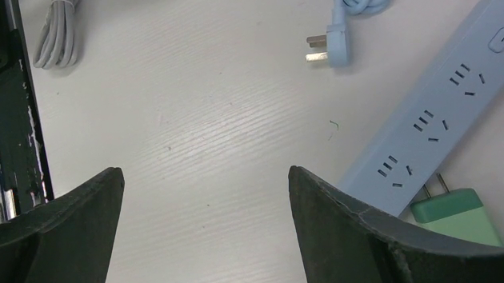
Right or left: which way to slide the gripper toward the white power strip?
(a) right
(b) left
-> a
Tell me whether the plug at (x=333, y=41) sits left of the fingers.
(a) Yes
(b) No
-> b
